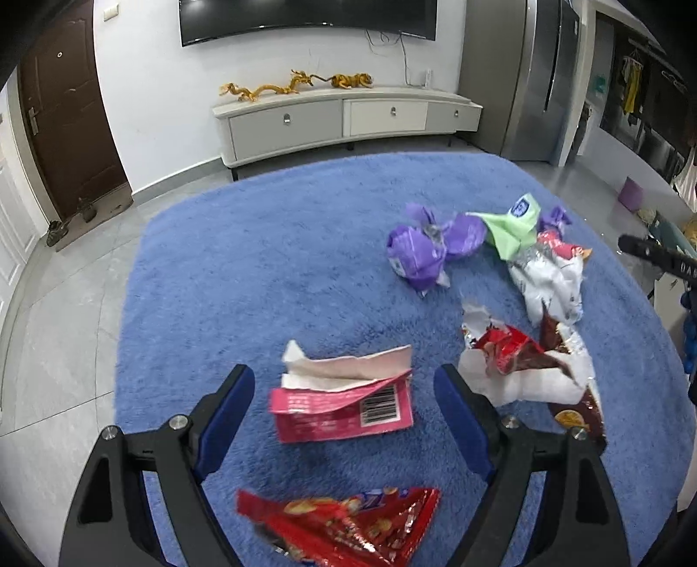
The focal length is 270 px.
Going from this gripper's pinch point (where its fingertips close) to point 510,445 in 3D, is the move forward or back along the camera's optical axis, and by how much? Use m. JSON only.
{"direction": "back", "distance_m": 0.074}

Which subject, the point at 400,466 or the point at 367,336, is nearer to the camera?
the point at 400,466

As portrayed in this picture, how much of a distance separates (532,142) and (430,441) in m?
2.419

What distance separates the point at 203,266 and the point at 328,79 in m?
1.499

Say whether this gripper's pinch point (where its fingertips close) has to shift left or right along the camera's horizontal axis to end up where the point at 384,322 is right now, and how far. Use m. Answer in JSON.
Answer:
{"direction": "right", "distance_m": 0.028}

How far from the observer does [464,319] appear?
0.176 m

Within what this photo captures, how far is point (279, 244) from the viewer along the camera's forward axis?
8.99 inches

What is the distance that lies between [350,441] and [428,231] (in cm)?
14.2

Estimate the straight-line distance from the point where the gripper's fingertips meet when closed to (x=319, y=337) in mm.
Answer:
46

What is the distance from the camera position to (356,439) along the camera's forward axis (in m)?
0.133

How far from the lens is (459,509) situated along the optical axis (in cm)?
10.2

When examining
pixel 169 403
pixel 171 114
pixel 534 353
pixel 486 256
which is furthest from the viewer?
pixel 171 114

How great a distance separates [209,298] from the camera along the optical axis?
0.630 feet

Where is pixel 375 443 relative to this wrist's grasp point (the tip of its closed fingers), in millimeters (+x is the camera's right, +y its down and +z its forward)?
(18, 48, 1)

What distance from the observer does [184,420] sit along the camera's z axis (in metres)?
0.067

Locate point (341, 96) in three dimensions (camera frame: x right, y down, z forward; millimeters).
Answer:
(-14, -1015, 1098)

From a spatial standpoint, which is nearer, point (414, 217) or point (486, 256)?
point (414, 217)

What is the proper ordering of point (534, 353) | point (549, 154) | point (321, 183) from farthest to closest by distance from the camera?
point (549, 154) → point (321, 183) → point (534, 353)

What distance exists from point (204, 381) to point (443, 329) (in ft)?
0.545

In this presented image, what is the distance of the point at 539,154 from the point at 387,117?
5.142 feet

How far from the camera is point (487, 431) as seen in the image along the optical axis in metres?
0.064

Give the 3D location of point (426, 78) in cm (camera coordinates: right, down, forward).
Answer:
(59.3, -154.9, 138.0)

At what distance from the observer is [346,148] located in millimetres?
1485

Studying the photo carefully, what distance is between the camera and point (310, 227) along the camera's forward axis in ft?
0.794

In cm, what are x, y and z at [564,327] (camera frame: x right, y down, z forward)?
(14.2, 2.1, 12.8)

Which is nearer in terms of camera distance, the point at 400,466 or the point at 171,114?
the point at 400,466

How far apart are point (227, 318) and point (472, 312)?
17.5cm
